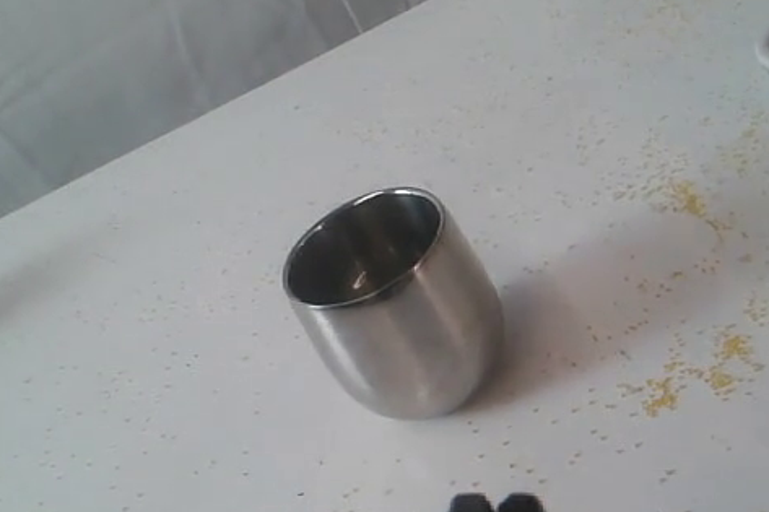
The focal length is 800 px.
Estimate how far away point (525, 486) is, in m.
0.29
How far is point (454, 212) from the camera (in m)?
0.43
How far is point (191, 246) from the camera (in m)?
0.52
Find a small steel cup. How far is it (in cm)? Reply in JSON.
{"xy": [391, 290], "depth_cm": 27.7}
